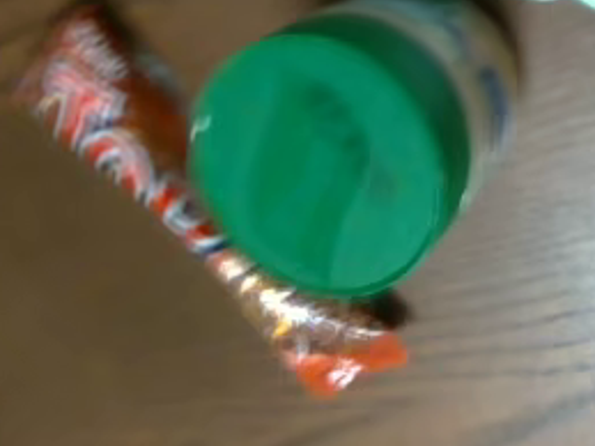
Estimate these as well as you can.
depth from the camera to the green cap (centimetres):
16.9
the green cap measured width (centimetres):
6.7
